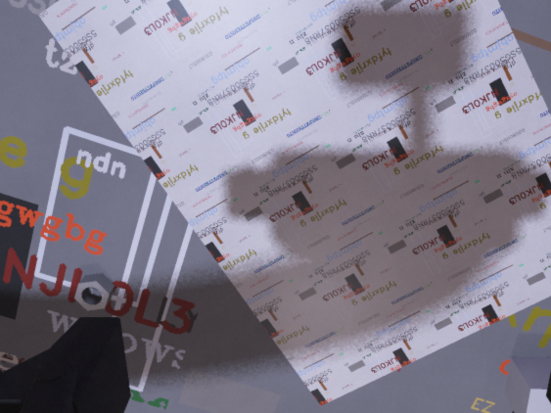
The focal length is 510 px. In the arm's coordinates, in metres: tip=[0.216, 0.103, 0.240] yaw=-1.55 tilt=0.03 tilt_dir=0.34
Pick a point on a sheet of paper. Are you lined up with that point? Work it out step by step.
Sheet of paper: at (341, 139)
Spot straight below the gripper: (314, 150)
Offset right in the image ≈ 0.015 m
Offset up in the image ≈ 0.007 m
Image right, in the arm's axes = (cos(yaw), sin(yaw)) = (cos(-1.55), sin(-1.55)) = (0.021, -1.000)
Image up, in the arm's axes = (-sin(yaw), cos(yaw)) = (1.000, 0.021)
Move = offset right × image right + offset up × image up = 0.015 × (0.021, -1.000) + 0.007 × (1.000, 0.021) = (0.007, -0.015) m
Target = tip + move = (0.216, 0.103) + (0.007, -0.015) = (0.223, 0.088) m
Length of the move = √(0.007² + (-0.015)²) = 0.017 m
Lined up (within 0.02 m)? 0.017 < 0.02, so yes
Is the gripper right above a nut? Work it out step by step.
Nut: at (90, 298)
Spot straight below the gripper: (314, 150)
Offset right in the image ≈ -0.139 m
Offset up in the image ≈ -0.094 m
Image right, in the arm's axes = (cos(yaw), sin(yaw)) = (cos(-1.55), sin(-1.55)) = (0.021, -1.000)
Image up, in the arm's axes = (-sin(yaw), cos(yaw)) = (1.000, 0.021)
Move = offset right × image right + offset up × image up = -0.139 × (0.021, -1.000) + (-0.094) × (1.000, 0.021) = (-0.097, 0.137) m
Target = tip + move = (0.216, 0.103) + (-0.097, 0.137) = (0.119, 0.240) m
Length of the move = √((-0.097)² + 0.137²) = 0.168 m
Lined up (within 0.02 m)? 0.168 ≥ 0.02, so no
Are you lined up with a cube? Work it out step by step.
Cube: at (528, 385)
Spot straight below the gripper: (314, 150)
Offset right in the image ≈ 0.130 m
Offset up in the image ≈ -0.139 m
Image right, in the arm's axes = (cos(yaw), sin(yaw)) = (cos(-1.55), sin(-1.55)) = (0.021, -1.000)
Image up, in the arm's axes = (-sin(yaw), cos(yaw)) = (1.000, 0.021)
Move = offset right × image right + offset up × image up = 0.130 × (0.021, -1.000) + (-0.139) × (1.000, 0.021) = (-0.136, -0.133) m
Target = tip + move = (0.216, 0.103) + (-0.136, -0.133) = (0.080, -0.030) m
Length of the move = √((-0.136)² + (-0.133)²) = 0.190 m
Lined up (within 0.02 m)? 0.190 ≥ 0.02, so no
